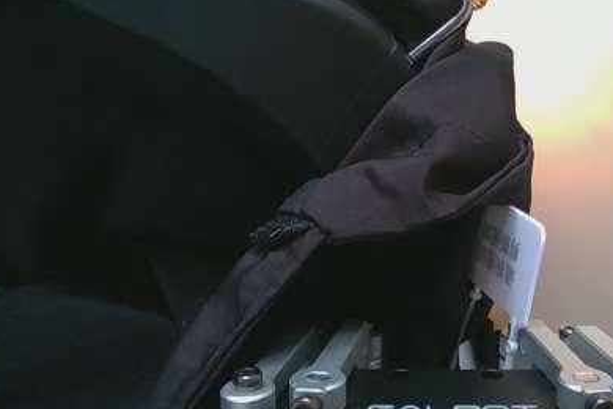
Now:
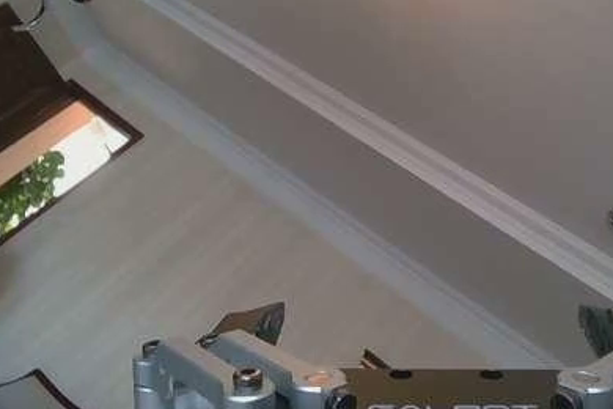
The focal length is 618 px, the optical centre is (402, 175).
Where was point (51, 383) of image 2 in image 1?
out of view
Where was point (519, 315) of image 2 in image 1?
out of view
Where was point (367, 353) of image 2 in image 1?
out of view
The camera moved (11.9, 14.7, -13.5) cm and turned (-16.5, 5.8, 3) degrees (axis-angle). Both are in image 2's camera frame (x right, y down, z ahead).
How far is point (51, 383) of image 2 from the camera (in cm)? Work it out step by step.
In image 1: out of view, so can't triangulate
Estimated depth ≈ 346.3 cm
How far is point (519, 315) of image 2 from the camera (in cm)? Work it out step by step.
In image 1: out of view, so can't triangulate
Estimated depth ≈ 336.3 cm
